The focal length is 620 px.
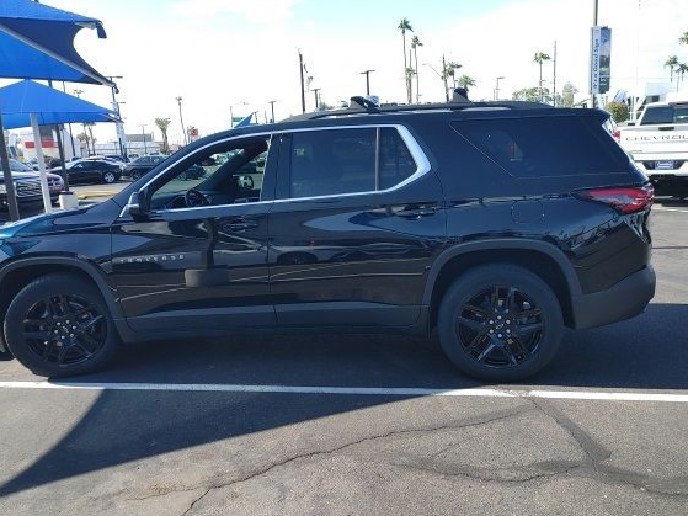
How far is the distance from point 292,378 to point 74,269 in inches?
71.9

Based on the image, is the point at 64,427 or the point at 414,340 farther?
the point at 414,340

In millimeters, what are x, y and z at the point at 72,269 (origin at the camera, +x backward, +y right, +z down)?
(-4702, -2040, 83)

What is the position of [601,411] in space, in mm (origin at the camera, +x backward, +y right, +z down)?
(-3957, 1648, 986)

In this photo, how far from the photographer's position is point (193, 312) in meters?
4.60

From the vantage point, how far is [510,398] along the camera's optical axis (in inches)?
167

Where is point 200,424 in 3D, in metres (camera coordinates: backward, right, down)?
(-4.02, -0.93, 1.07)

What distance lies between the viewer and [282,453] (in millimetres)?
3605

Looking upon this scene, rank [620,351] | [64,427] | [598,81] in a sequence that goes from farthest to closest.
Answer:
[598,81] > [620,351] > [64,427]

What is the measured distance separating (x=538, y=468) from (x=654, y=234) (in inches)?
328

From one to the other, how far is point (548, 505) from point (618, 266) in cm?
194

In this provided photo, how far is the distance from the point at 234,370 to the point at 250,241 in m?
1.15

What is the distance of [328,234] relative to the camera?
4.35m

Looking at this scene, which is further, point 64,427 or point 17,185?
point 17,185

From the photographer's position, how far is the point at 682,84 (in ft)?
170

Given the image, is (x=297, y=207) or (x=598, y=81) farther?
(x=598, y=81)

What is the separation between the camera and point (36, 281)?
4.70 meters

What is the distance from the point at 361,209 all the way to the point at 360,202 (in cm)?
5

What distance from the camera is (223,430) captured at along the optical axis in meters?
3.93

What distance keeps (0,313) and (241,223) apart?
203cm

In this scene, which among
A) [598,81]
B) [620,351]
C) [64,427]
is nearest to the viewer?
[64,427]

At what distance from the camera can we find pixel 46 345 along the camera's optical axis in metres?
4.81

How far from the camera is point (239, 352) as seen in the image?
534 cm
